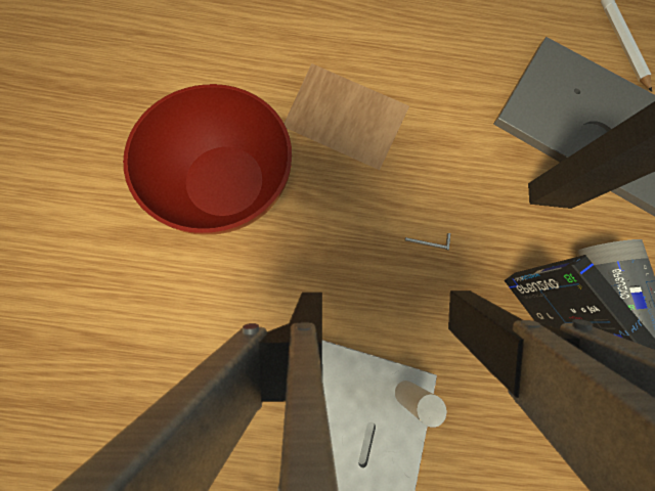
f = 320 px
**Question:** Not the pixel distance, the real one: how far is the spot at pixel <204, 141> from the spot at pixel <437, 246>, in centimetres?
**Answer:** 22.1

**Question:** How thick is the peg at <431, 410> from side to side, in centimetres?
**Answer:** 1.7

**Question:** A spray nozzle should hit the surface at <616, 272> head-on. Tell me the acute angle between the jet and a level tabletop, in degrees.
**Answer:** 45

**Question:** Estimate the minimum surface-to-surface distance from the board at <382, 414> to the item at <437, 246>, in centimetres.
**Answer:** 9.9

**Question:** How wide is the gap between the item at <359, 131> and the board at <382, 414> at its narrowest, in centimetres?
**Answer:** 15.8

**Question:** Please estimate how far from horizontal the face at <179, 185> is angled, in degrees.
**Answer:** 44

